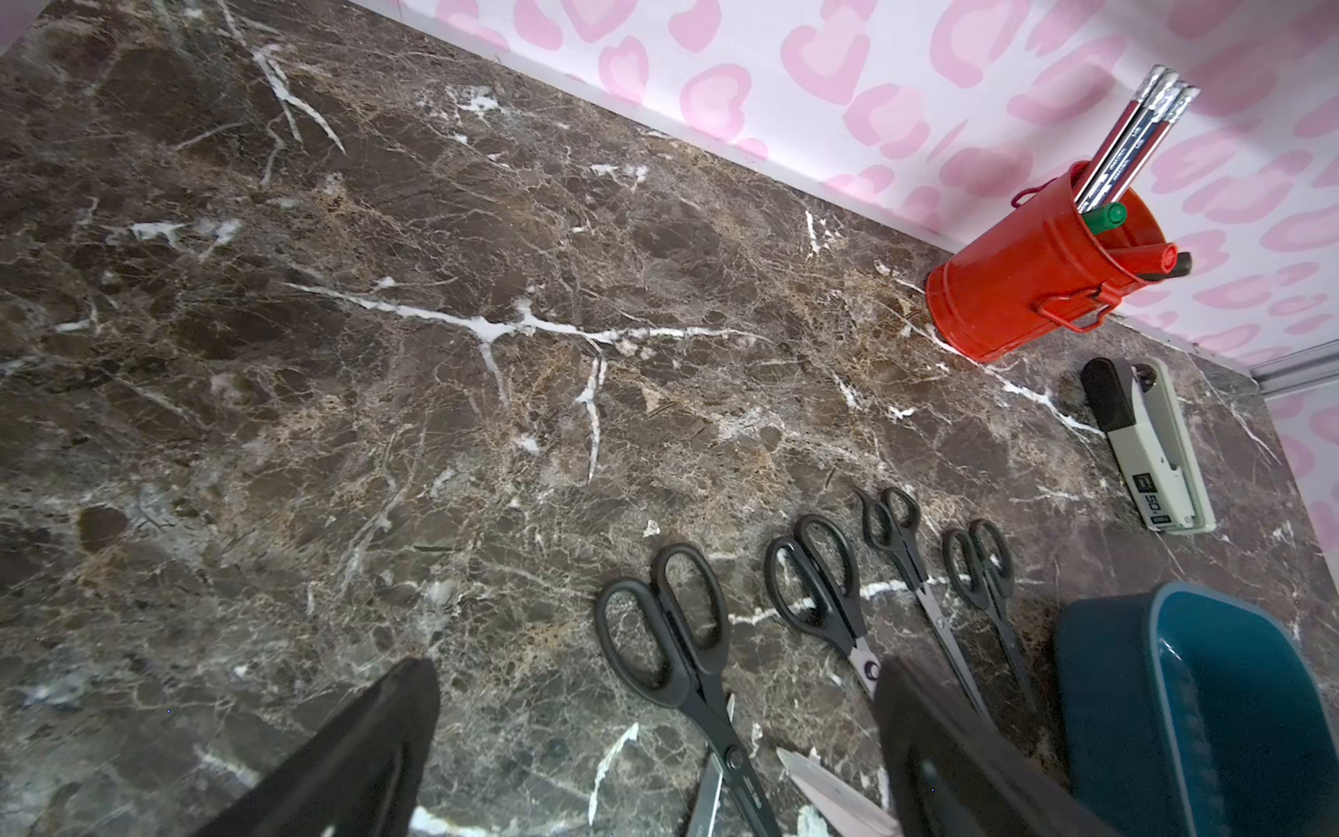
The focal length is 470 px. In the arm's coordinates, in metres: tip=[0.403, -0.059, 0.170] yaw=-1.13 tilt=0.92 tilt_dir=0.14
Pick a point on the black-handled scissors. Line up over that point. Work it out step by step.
Black-handled scissors: at (690, 690)
Spot straight below the gripper: (540, 652)
Error right in the image ≈ 0.076 m
Error up in the image ≈ -0.018 m
Image right, in the arm's axes = (cos(yaw), sin(yaw)) = (cos(-1.13), sin(-1.13)) = (0.427, -0.904)
Image up, in the arm's axes = (-sin(yaw), cos(yaw)) = (0.904, 0.427)
Move = error right × image right + error up × image up = 0.076 × (0.427, -0.904) + (-0.018) × (0.904, 0.427) = (0.016, -0.076) m
Target = tip + move = (0.403, -0.059) + (0.016, -0.076) = (0.419, -0.135) m
Distance to move = √(0.016² + (-0.076)²) = 0.078 m
Lined up to begin with (within 0.02 m)? 0.078 ≥ 0.02, so no
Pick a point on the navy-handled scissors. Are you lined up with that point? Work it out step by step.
Navy-handled scissors: at (834, 620)
Spot straight below the gripper: (540, 652)
Error right in the image ≈ 0.166 m
Error up in the image ≈ 0.012 m
Image right, in the arm's axes = (cos(yaw), sin(yaw)) = (cos(-1.13), sin(-1.13)) = (0.427, -0.904)
Image up, in the arm's axes = (-sin(yaw), cos(yaw)) = (0.904, 0.427)
Move = error right × image right + error up × image up = 0.166 × (0.427, -0.904) + 0.012 × (0.904, 0.427) = (0.082, -0.145) m
Target = tip + move = (0.403, -0.059) + (0.082, -0.145) = (0.485, -0.204) m
Distance to move = √(0.082² + (-0.145)²) = 0.167 m
Lined up (within 0.02 m)? 0.167 ≥ 0.02, so no
